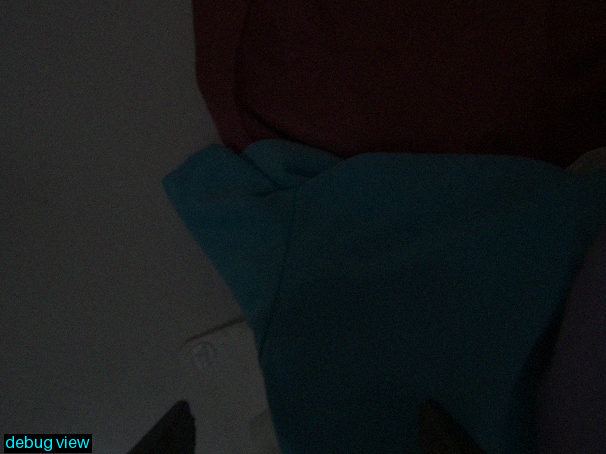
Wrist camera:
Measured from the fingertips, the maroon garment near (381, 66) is 0.147 metres away.
